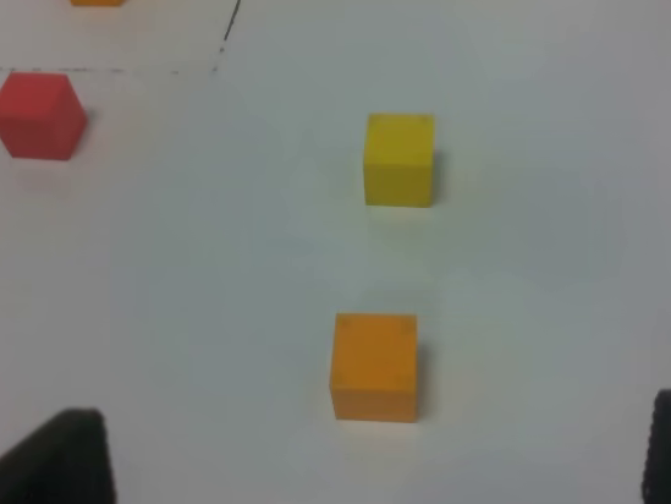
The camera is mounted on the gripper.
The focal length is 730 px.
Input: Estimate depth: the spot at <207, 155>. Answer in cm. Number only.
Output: 49.0
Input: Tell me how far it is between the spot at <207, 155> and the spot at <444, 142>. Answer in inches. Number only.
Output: 6.2
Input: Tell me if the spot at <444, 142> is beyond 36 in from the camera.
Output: No.
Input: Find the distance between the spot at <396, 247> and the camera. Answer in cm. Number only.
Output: 43.3
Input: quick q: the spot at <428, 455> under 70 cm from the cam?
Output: Yes.
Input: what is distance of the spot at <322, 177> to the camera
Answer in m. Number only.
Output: 0.471
